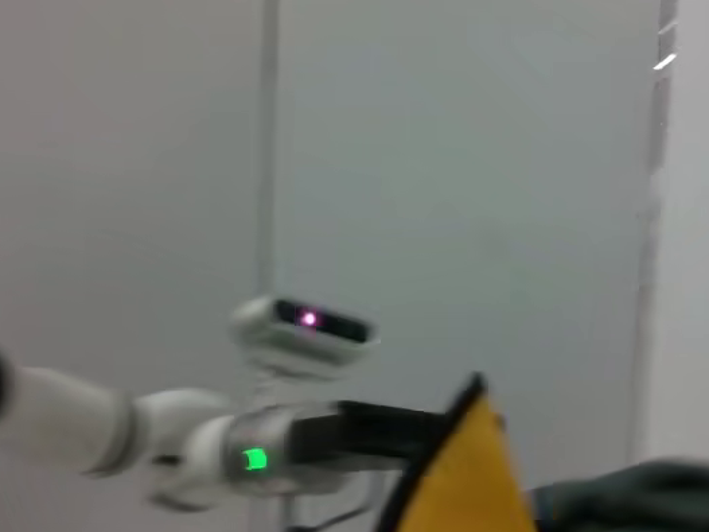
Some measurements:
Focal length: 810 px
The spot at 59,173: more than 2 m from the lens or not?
Nope.

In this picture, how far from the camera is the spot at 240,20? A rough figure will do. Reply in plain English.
The spot at 240,20 has a depth from the camera of 0.76 m.

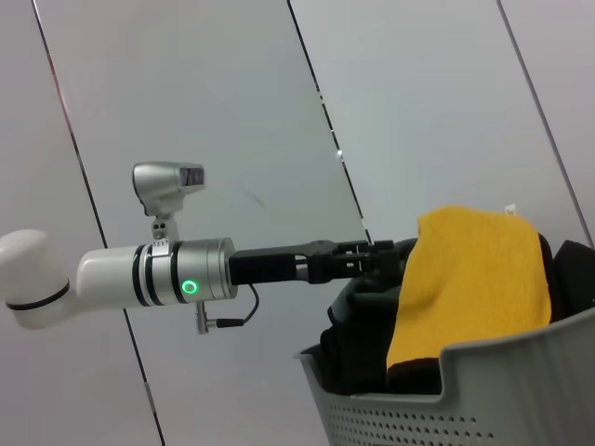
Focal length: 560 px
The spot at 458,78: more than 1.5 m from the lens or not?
Nope.

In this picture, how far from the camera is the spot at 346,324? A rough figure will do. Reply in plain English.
The spot at 346,324 has a depth from the camera of 0.55 m.

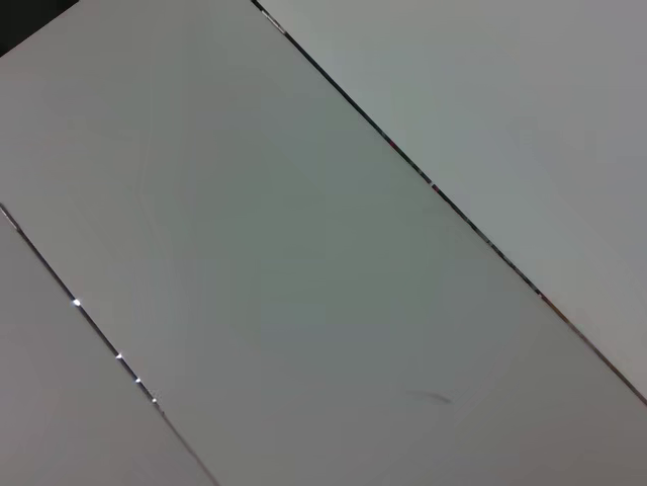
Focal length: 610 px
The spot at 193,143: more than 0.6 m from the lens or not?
Yep.

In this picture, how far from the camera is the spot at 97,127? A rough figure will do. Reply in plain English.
The spot at 97,127 has a depth from the camera of 0.72 m.

